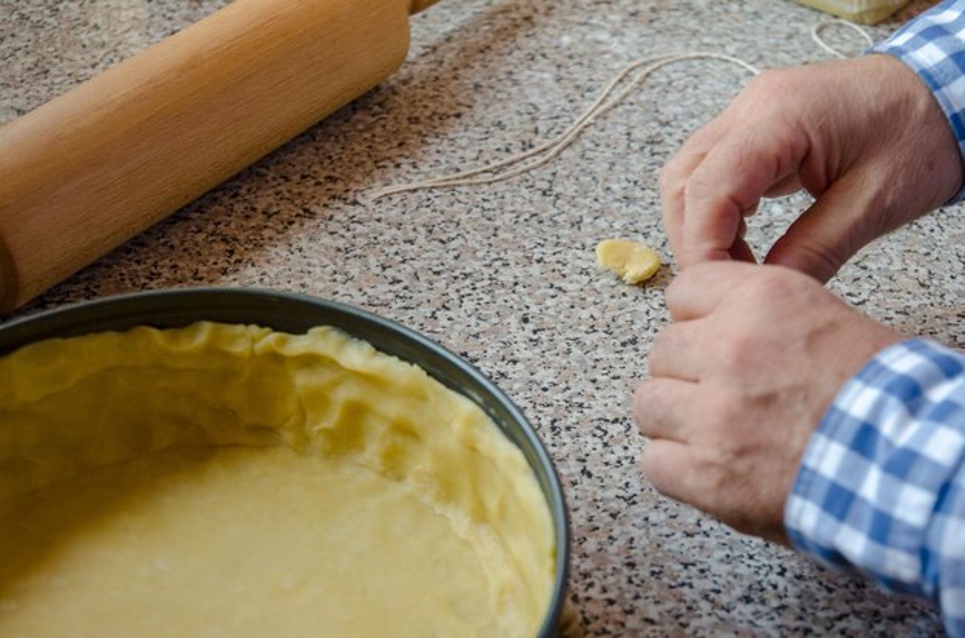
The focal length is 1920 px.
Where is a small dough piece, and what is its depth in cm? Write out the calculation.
Position in the image: (628, 259)
Edge pixels: (597, 248), (659, 268)
Size in the image = sqrt((659 - 597)^2 + (268 - 248)^2) = 65 px
Real size: about 2.6 cm
Depth = focal length * real size / size in the image = 1920 * 2.6 / 65 = 76.8 cm
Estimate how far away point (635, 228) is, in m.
0.793
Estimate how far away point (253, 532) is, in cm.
65.0
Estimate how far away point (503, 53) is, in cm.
91.8
